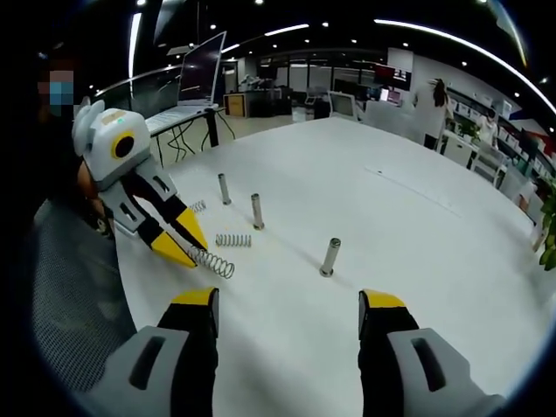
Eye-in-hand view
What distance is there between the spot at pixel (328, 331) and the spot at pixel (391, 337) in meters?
0.131 meters
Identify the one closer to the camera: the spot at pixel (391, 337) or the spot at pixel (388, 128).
the spot at pixel (391, 337)
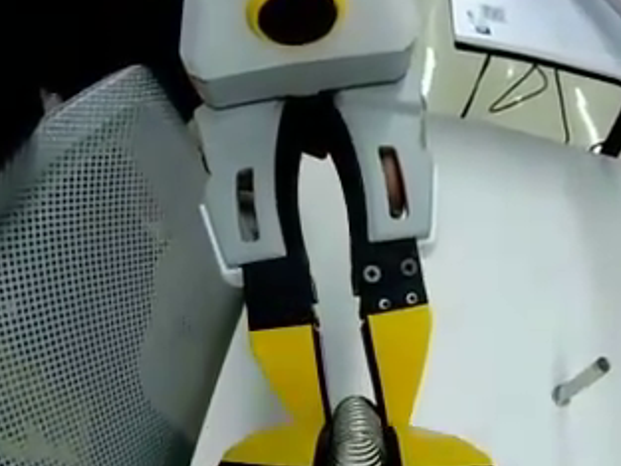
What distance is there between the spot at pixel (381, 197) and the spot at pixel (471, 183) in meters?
0.285 meters
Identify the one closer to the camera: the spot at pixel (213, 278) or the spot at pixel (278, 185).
the spot at pixel (278, 185)
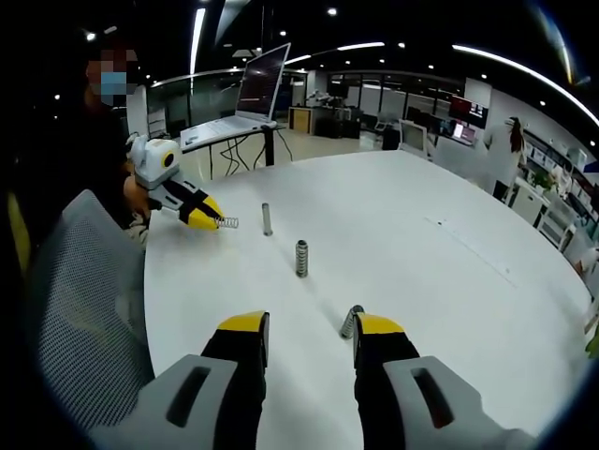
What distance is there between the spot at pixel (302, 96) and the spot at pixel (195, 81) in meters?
3.510 meters
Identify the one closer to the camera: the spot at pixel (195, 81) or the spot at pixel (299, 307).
the spot at pixel (299, 307)
